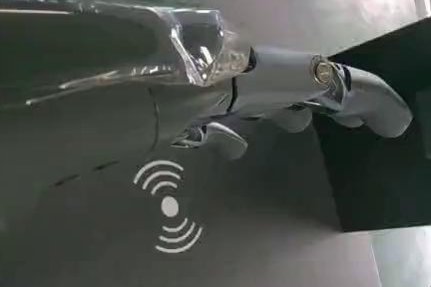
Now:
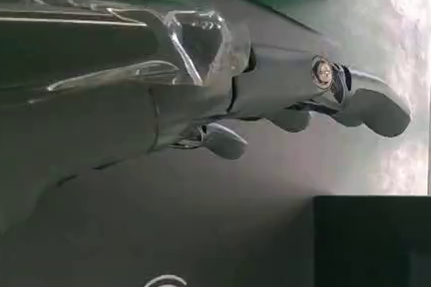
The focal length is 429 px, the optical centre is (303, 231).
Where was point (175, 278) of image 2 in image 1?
[172, 165]
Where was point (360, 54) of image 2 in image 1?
out of view
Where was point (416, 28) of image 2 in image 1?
out of view
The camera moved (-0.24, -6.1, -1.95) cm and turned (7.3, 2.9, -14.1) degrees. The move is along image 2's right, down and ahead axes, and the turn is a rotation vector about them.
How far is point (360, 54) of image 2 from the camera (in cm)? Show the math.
In image 1: out of view, so can't triangulate
Estimated depth ≈ 51.9 cm
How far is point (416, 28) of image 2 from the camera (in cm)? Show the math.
In image 1: out of view, so can't triangulate
Estimated depth ≈ 70.1 cm
